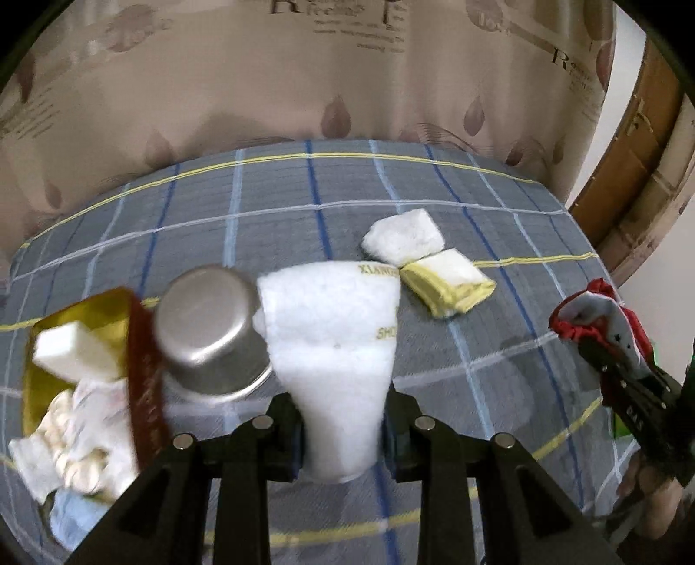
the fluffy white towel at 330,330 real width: 41 mm.
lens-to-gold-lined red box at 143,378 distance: 157 mm.
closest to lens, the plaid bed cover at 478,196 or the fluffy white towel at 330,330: The fluffy white towel.
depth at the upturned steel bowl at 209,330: 173 mm.
